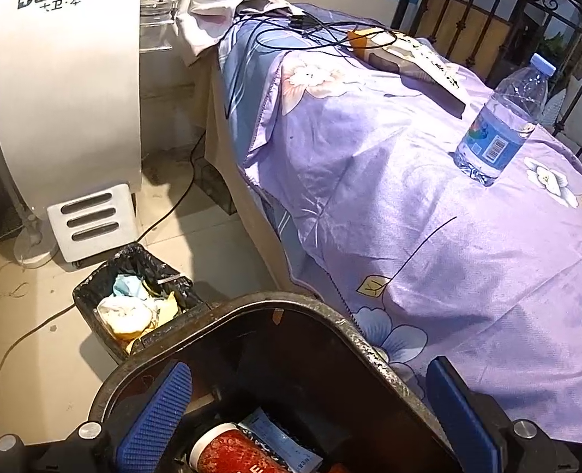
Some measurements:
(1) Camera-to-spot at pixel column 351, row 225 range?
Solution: About 0.363 metres.
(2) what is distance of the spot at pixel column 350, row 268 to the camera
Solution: About 0.364 metres.
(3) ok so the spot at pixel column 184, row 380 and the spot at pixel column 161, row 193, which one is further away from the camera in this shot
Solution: The spot at pixel column 161, row 193.
